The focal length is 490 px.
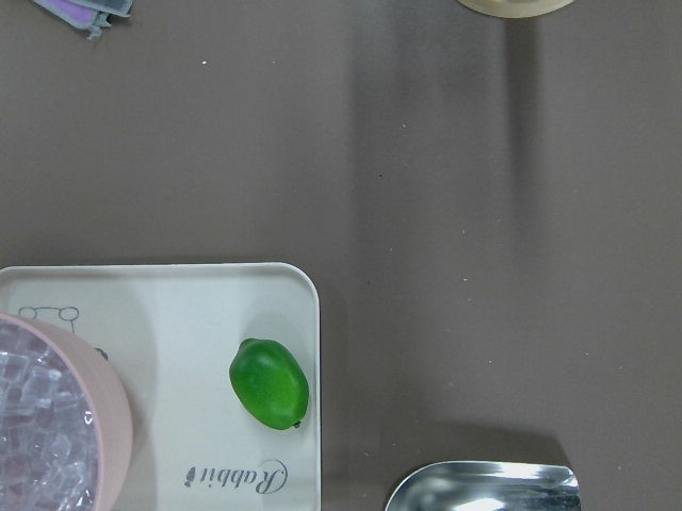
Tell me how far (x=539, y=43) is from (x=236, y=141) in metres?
0.25

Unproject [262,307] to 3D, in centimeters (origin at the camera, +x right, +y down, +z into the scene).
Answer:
(-6.5, 4.4, 40.2)

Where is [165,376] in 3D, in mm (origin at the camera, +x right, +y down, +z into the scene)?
(-148, 103, 414)

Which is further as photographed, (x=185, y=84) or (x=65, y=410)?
(x=185, y=84)

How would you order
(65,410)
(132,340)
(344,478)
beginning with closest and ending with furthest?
1. (65,410)
2. (344,478)
3. (132,340)

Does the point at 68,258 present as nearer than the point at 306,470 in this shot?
No

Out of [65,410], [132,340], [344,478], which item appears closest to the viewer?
[65,410]

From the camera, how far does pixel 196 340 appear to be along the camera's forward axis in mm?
411

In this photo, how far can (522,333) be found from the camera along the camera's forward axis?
37.1 centimetres

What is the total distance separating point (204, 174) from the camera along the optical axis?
1.376ft

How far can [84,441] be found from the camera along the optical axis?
35.1 cm

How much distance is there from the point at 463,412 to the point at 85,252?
345 millimetres

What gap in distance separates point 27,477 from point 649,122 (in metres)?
0.54

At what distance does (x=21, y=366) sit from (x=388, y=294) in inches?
10.89

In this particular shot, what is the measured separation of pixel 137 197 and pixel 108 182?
32mm

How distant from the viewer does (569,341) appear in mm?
365

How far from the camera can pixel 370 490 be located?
1.257 feet

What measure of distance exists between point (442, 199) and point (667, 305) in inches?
7.03

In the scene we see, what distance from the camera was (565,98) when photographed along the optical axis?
1.229 feet

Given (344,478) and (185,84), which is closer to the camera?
(344,478)

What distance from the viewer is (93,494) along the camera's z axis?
1.146ft

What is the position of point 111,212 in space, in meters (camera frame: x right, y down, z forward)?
(-0.202, -0.036, 0.432)

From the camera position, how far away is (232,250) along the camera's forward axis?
41.1cm
